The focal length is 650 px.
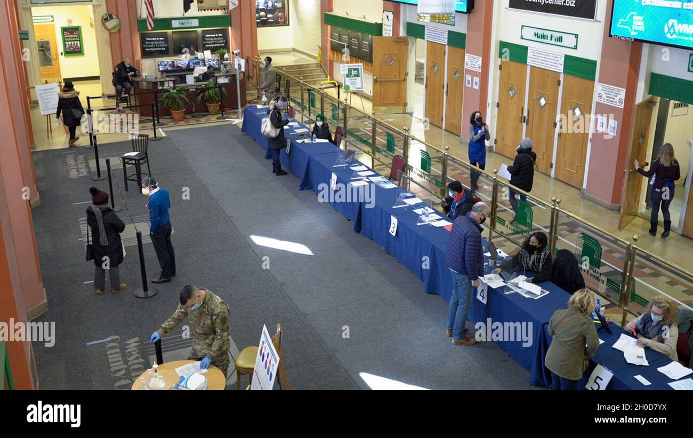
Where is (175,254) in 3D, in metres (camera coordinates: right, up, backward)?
(-2.71, -0.56, -10.22)

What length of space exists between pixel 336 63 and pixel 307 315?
54.0 ft

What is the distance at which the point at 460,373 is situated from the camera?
7281 mm

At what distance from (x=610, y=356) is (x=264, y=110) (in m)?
11.7

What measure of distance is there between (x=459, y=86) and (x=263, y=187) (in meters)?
6.53

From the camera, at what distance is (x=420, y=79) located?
25.0 m

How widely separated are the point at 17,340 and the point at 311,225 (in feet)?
22.6

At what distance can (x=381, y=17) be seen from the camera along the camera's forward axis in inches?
799

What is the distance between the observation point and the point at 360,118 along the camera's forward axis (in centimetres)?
1420

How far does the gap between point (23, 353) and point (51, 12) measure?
22463 millimetres

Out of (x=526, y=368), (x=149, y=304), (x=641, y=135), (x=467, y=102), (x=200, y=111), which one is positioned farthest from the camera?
(x=200, y=111)

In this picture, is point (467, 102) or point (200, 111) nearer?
point (467, 102)

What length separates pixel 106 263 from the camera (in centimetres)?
895

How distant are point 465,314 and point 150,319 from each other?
4.06 m

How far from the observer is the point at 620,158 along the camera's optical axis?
1183 centimetres

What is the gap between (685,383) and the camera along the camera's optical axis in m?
5.84

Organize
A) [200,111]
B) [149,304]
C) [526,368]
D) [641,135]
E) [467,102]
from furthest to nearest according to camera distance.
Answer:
[200,111] → [467,102] → [641,135] → [149,304] → [526,368]

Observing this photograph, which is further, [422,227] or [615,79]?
[615,79]

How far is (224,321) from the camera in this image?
20.8 feet

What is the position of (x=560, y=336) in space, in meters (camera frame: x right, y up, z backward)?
(2.00, -1.10, -6.05)

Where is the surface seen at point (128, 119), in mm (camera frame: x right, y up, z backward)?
(-6420, 2916, -19031)

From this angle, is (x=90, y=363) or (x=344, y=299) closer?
(x=90, y=363)

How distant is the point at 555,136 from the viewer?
536 inches
